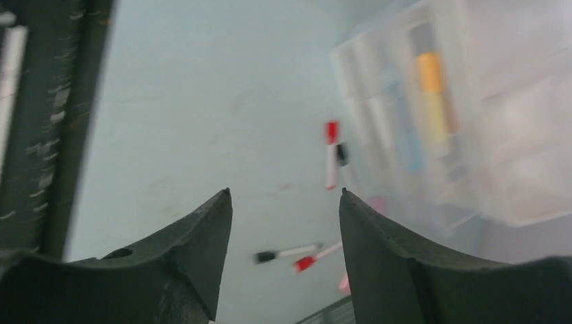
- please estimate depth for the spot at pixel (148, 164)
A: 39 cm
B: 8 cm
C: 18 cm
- A: 39 cm
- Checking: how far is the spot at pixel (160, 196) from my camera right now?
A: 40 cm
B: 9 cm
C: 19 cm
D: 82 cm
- A: 40 cm
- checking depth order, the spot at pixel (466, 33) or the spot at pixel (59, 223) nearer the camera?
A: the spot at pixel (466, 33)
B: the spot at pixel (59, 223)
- A: the spot at pixel (466, 33)
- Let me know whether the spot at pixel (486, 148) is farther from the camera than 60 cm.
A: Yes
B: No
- B: No
